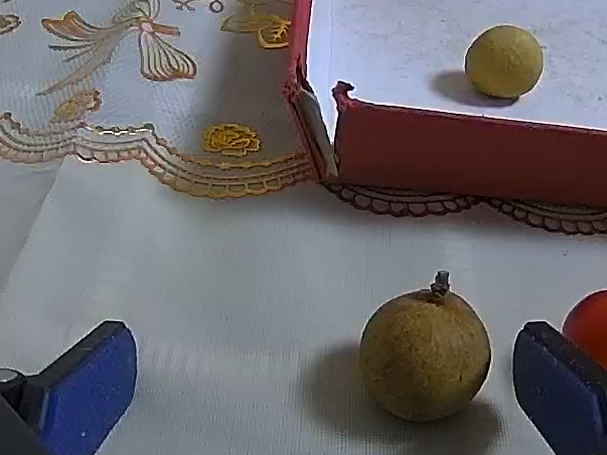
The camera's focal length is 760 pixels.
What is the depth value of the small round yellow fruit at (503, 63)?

26.3 centimetres

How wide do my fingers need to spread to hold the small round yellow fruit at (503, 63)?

2.9 centimetres

